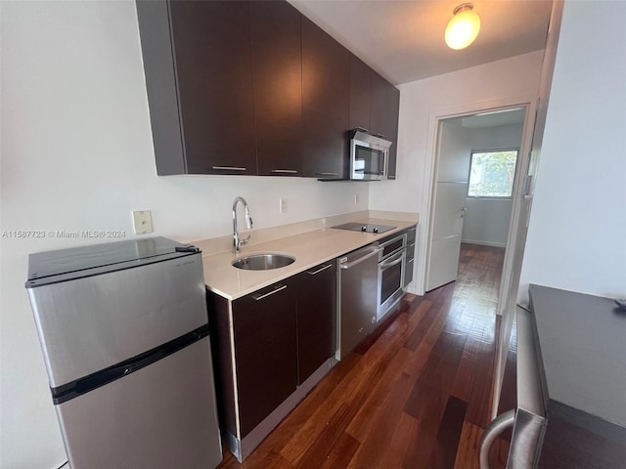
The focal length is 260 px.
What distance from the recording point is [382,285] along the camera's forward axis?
2332 mm

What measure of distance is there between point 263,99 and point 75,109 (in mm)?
834

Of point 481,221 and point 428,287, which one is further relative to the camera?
point 481,221

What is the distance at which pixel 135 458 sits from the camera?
98 cm

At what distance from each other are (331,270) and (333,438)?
90 centimetres

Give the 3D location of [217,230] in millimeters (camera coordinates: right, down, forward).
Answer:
(-621, -29, 1685)

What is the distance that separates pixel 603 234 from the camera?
2.40ft

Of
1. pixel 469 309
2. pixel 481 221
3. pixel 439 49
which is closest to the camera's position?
pixel 439 49

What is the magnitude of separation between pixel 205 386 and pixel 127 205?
0.94 meters

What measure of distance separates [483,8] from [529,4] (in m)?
0.25

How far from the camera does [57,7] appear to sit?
1021 mm

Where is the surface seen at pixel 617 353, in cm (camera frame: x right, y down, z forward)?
(66, 26, 56)

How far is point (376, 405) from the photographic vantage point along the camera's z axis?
1.59 metres

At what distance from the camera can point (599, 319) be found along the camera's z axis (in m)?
0.68

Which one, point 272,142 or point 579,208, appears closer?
point 579,208

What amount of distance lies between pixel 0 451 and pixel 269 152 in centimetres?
172

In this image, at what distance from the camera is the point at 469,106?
2498 millimetres

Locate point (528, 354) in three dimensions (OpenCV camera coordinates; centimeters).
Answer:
(56, 31, 67)

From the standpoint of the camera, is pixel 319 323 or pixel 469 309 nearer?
pixel 319 323

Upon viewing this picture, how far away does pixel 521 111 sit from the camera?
404cm

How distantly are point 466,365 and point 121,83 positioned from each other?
8.93ft

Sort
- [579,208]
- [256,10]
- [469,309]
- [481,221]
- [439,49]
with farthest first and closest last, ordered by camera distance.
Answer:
[481,221]
[469,309]
[439,49]
[256,10]
[579,208]

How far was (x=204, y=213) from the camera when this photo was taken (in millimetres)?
1603
